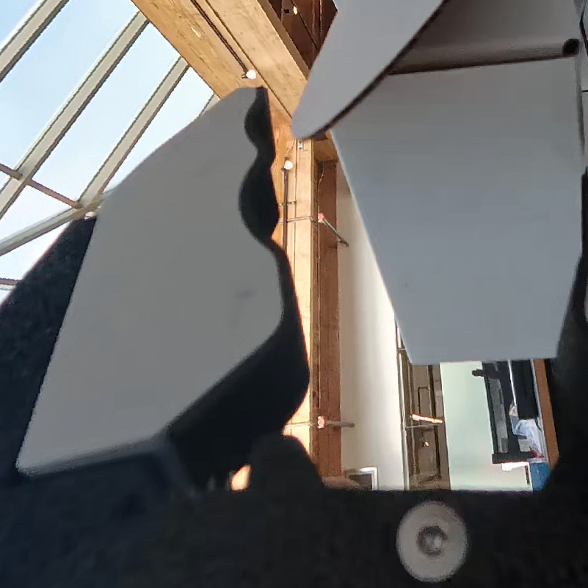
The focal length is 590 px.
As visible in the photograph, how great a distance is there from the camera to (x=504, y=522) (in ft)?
0.177

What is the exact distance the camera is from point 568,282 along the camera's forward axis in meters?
0.150

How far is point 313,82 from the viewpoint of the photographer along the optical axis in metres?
0.127

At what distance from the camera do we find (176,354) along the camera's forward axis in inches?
3.04

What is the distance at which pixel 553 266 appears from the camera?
14.6 centimetres

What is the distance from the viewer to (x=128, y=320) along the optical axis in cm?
8.2
